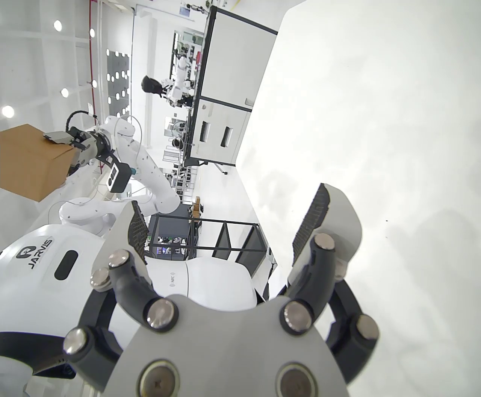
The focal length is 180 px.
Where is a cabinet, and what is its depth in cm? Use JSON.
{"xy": [221, 123], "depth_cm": 99.6}
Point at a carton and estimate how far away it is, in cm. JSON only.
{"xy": [33, 165], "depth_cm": 24.9}
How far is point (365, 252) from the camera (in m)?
0.247
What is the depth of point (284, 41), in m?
0.547
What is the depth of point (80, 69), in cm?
486.7
